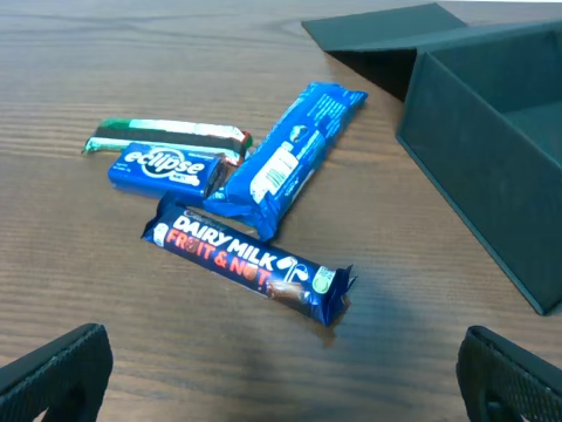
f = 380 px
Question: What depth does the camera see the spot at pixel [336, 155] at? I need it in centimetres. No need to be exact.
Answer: It's roughly 32 centimetres from the lens.

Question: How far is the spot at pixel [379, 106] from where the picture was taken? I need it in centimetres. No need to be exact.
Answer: Its depth is about 37 centimetres.

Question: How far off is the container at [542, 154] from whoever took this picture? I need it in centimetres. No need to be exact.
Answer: Approximately 20 centimetres.

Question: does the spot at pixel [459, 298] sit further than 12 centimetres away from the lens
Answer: Yes

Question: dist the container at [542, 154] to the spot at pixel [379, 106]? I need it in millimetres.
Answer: I'd say 187 millimetres.

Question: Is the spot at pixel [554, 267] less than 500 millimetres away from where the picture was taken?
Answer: Yes

